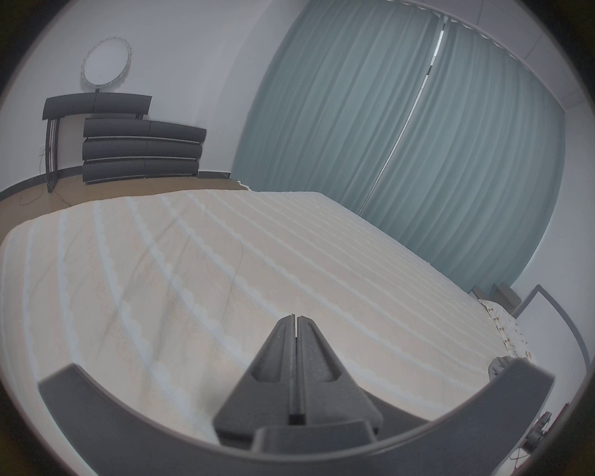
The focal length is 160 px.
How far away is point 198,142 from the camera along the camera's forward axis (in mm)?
1396

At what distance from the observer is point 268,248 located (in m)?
0.332

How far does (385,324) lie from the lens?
10.53 inches

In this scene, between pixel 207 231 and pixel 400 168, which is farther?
pixel 400 168

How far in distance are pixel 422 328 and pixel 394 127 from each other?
1.413 metres

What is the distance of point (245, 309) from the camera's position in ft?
0.645

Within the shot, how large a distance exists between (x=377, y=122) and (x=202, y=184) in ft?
5.759

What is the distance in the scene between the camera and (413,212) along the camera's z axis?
1.127 meters

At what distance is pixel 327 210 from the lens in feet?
2.655

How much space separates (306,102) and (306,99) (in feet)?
0.108

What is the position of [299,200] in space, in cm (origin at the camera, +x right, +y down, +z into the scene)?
(1.1, -18.2, 75.8)

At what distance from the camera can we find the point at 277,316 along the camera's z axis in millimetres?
206

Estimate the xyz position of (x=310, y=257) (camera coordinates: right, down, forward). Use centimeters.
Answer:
(3.2, 4.4, 37.0)

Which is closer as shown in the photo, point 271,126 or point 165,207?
point 165,207

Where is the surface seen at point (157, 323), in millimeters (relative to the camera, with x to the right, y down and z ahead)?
(-152, 93, 128)

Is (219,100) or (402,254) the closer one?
(402,254)

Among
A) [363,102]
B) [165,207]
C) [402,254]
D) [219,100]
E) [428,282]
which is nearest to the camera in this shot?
[165,207]

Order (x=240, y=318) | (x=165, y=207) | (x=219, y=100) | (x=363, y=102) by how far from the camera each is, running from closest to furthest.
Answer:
(x=240, y=318) < (x=165, y=207) < (x=363, y=102) < (x=219, y=100)

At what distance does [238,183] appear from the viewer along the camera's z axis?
6.259 feet

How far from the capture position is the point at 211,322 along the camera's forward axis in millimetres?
161

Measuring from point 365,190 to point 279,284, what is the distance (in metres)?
1.284

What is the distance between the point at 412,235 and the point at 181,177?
232.0 centimetres

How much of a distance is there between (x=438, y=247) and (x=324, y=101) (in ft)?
5.455
